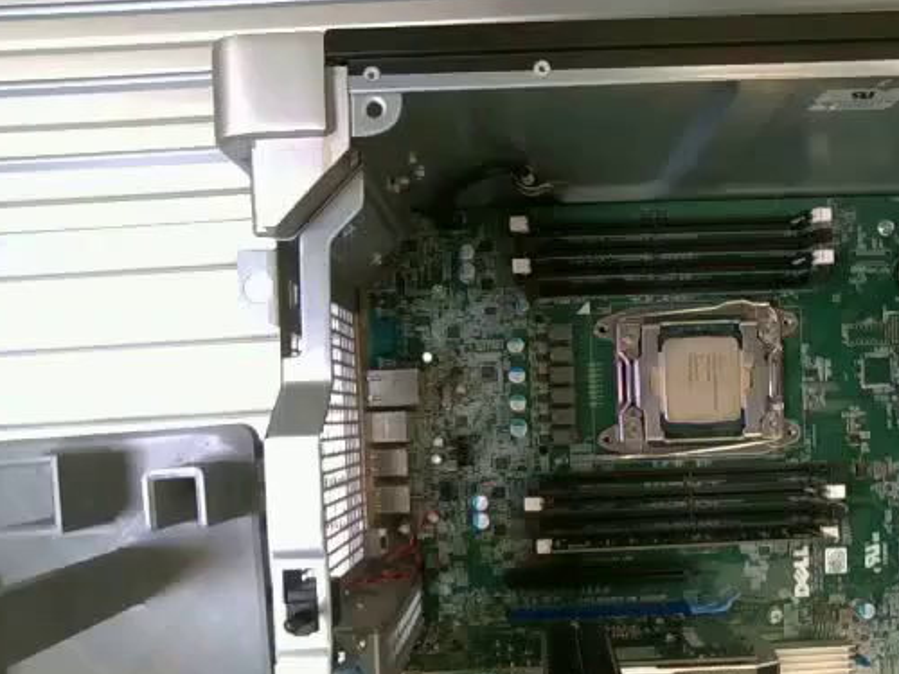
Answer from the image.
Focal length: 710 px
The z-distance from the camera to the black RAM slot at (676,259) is 355 millimeters.
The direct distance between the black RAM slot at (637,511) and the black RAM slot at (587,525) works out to 26 millimeters.
